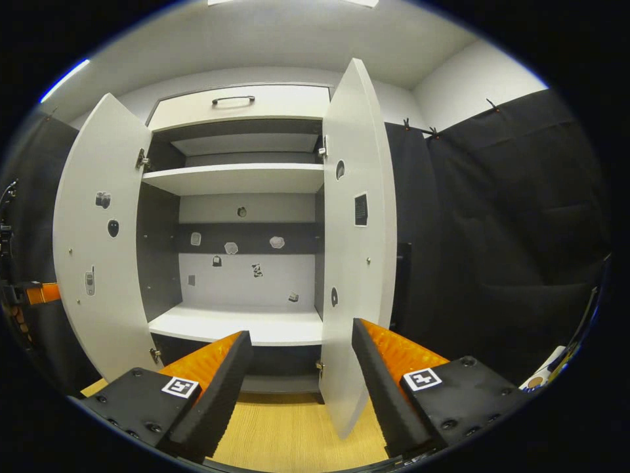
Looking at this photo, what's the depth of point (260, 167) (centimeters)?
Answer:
18.7 centimeters
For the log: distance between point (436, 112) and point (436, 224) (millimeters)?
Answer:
660 millimeters
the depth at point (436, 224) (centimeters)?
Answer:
43.9 centimeters
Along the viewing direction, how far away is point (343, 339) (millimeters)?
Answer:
133 millimeters
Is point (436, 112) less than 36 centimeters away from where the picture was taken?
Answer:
no
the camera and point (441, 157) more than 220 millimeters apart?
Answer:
yes
